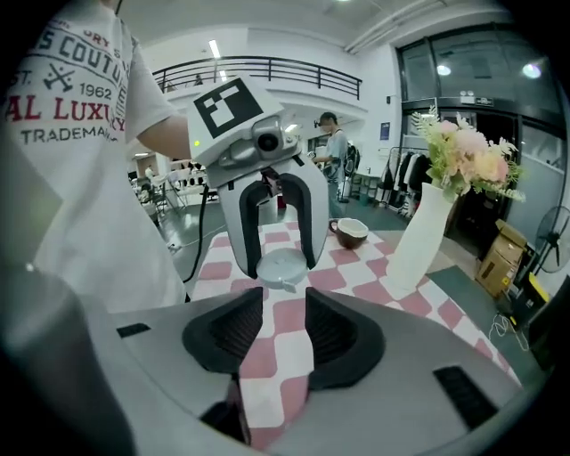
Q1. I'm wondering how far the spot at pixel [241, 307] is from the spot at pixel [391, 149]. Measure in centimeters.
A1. 365.5 cm

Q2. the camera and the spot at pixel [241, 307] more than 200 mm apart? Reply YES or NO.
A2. NO

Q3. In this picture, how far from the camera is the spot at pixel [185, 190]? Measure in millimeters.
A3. 2736 mm

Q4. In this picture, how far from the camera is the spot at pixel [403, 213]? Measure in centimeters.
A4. 233.3 cm

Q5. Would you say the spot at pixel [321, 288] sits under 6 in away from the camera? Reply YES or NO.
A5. NO

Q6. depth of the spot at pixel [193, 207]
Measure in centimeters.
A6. 291.0 cm

